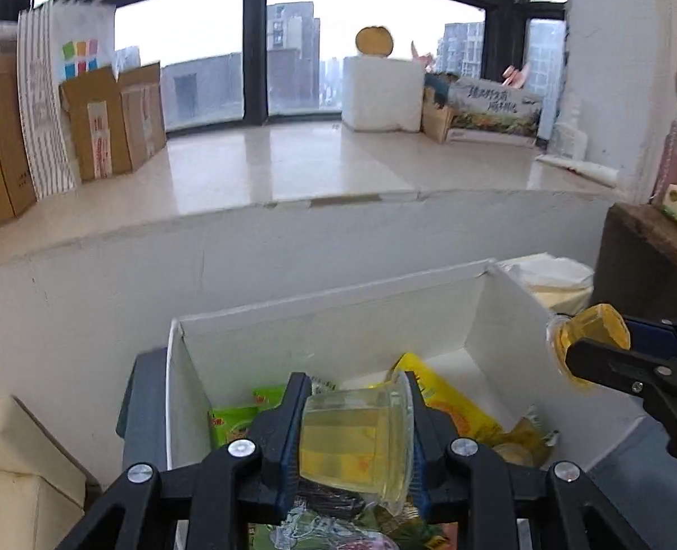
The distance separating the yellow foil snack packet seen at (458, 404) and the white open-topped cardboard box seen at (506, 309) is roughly 10.1cm.
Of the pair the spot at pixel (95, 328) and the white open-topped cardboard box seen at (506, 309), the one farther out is the spot at pixel (95, 328).
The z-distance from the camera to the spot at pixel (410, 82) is 68.1cm.
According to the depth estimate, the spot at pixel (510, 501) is 5.6cm from the camera.
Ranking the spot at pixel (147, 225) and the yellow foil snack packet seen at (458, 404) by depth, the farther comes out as the spot at pixel (147, 225).
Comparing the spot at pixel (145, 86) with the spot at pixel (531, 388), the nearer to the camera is the spot at pixel (531, 388).
